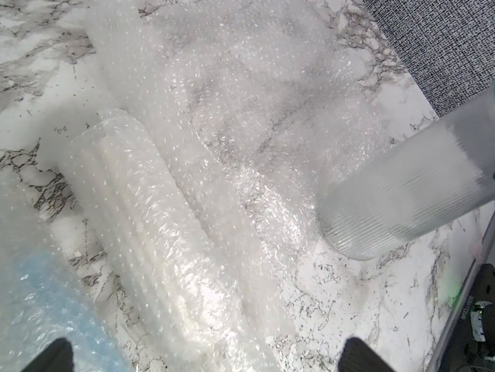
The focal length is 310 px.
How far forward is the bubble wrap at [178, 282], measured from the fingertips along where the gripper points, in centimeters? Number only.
9.0
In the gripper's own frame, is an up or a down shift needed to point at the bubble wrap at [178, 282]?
down
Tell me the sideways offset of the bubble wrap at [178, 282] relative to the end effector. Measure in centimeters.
left 1.5
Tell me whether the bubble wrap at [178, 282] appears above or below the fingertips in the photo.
above
